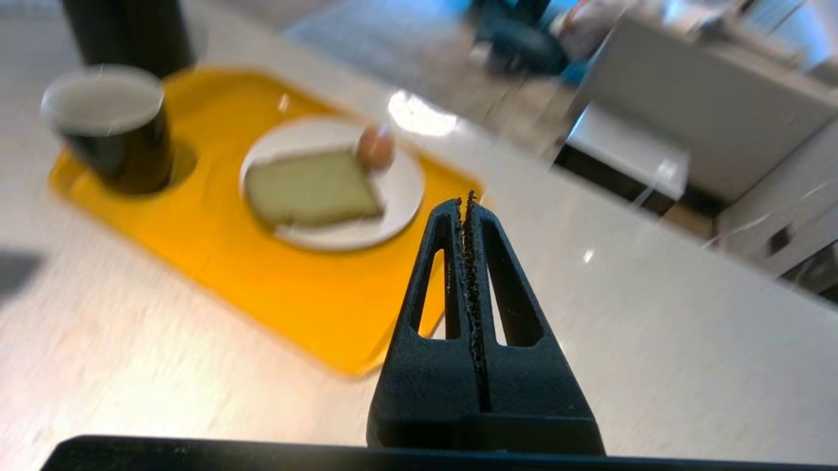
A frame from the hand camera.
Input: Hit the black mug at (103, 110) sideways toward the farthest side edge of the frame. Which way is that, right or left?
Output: right
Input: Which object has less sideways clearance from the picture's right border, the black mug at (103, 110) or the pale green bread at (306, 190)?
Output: the pale green bread
